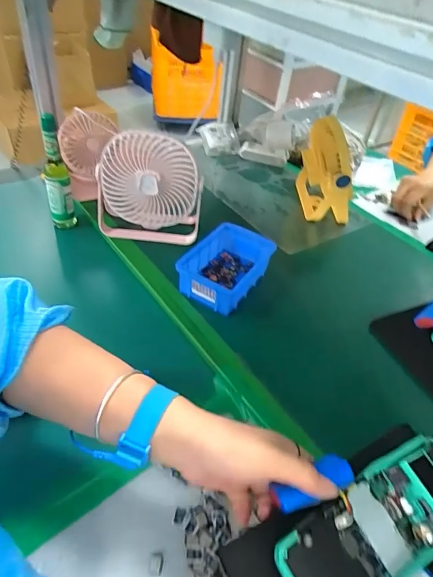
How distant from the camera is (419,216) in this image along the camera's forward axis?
2.755 feet

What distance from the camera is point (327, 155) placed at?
0.700m

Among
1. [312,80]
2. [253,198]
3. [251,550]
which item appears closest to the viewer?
[251,550]

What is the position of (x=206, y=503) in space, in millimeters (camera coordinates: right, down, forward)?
(-10, 210, 394)

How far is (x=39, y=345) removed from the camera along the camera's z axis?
1.092 feet

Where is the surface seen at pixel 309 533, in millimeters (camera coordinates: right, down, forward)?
(74, 196, 322)

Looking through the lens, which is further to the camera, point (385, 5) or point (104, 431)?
point (104, 431)

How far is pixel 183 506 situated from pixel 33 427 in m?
0.184

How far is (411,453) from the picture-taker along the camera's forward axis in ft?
1.153

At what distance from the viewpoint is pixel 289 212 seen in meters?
0.808

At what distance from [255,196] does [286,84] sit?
0.298 metres

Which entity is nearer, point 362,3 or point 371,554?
point 362,3

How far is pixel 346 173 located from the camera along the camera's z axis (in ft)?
2.262

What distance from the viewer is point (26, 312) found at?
32.3 cm

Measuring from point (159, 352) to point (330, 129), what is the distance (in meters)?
0.457

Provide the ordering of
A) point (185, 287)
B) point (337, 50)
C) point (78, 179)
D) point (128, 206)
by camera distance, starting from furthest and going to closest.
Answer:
point (78, 179) → point (128, 206) → point (185, 287) → point (337, 50)

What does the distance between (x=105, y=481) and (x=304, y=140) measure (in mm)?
842

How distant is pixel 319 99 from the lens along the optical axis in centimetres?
94.9

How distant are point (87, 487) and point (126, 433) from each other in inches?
5.03

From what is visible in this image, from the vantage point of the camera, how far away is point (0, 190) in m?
0.745

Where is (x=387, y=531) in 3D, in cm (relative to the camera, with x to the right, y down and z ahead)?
(14.9, 21.1, 34.9)

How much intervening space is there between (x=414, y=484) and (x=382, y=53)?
1.091ft

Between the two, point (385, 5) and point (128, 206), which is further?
point (128, 206)
